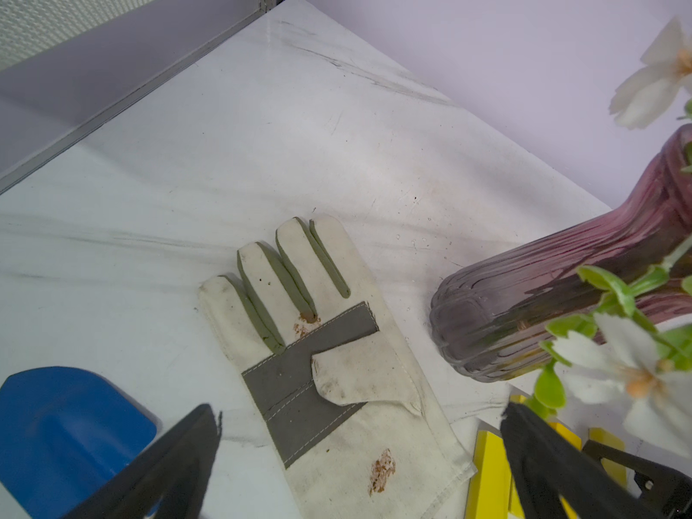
Looking at this photo, what's the depth of point (519,348) (inches)?
=> roughly 8.6 inches
Checking: how far is point (581,28) from my camera right now (inches)?
=> roughly 13.5 inches
What's the depth to point (241,499) (inches)?
=> roughly 8.2 inches
Say how far point (519,348) is from point (241,499). I need it in inches.
=> roughly 8.9 inches
What's farther from the viewpoint: point (448,307) or point (487,88)?
=> point (487,88)
Determine whether point (206,356) or point (434,328) is closer to the camera.
=> point (206,356)
